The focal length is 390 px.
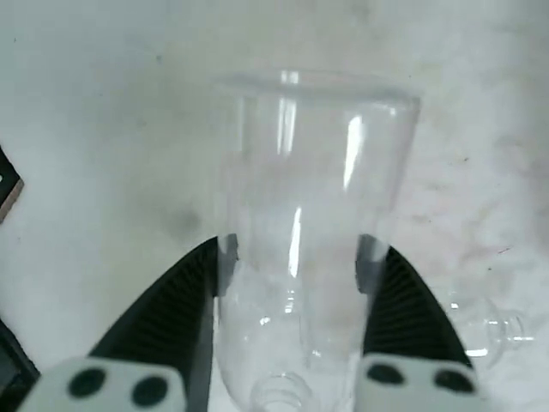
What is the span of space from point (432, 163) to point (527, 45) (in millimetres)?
63

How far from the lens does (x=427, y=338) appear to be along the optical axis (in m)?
0.083

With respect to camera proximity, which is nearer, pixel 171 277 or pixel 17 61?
pixel 171 277

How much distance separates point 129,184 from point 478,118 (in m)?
0.164

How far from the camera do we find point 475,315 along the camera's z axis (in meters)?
0.212

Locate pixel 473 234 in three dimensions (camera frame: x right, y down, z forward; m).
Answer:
(0.097, 0.014, 0.197)

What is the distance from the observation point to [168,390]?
0.221 ft

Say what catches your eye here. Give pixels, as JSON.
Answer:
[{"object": "clear plastic bottle", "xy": [313, 172]}]

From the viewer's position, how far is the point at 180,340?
8.4 cm

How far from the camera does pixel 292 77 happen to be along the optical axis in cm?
15.8

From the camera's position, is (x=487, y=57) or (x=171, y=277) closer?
(x=171, y=277)

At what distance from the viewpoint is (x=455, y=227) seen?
195mm

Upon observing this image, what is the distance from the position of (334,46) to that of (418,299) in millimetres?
113

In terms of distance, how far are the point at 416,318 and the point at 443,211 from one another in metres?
0.116

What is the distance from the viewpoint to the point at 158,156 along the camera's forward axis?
0.583 feet

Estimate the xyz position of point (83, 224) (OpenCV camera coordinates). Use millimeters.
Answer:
(-98, 9, 192)

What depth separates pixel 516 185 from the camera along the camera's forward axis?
0.189 meters

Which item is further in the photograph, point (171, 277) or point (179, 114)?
point (179, 114)
